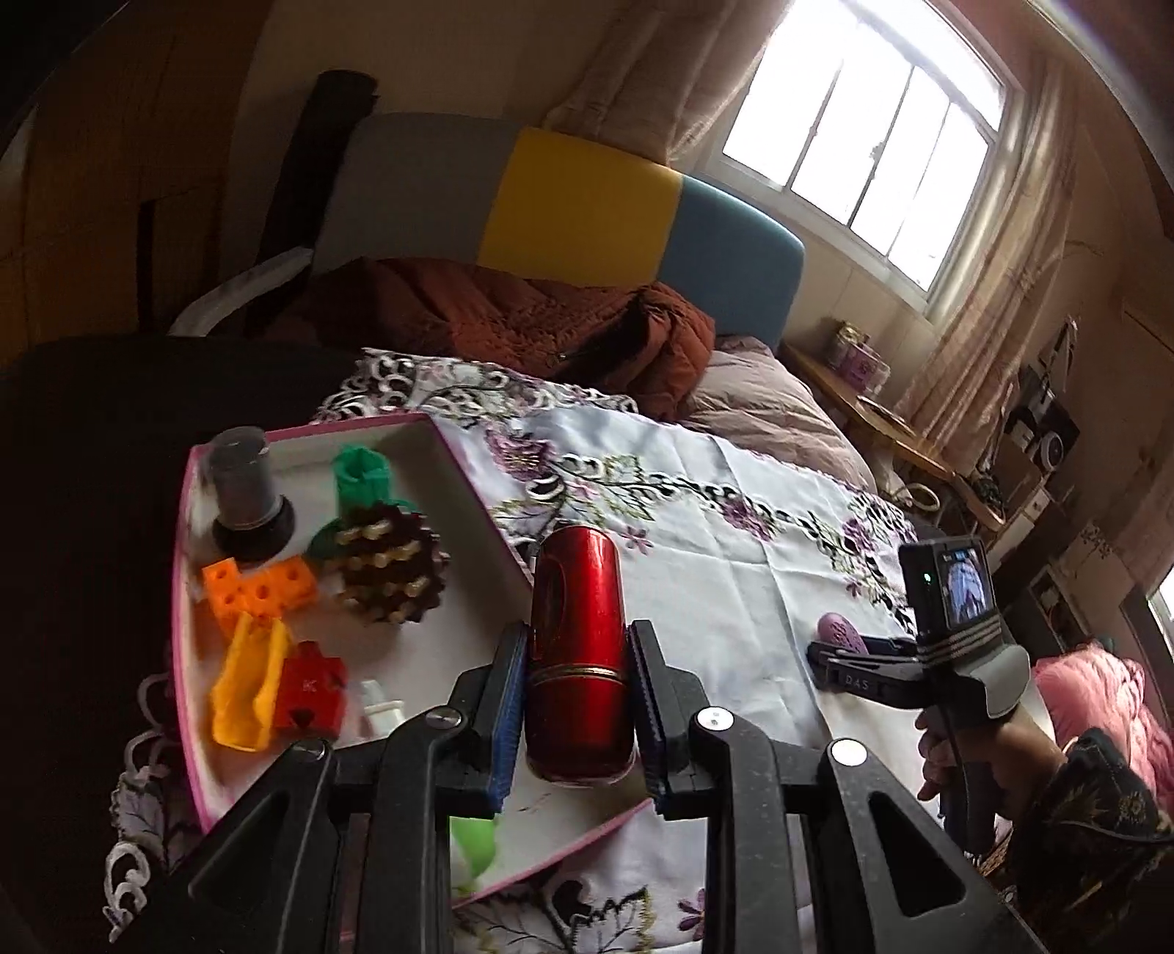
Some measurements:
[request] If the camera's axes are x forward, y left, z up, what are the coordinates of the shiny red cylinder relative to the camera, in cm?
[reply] 9.6, 0.0, -3.5
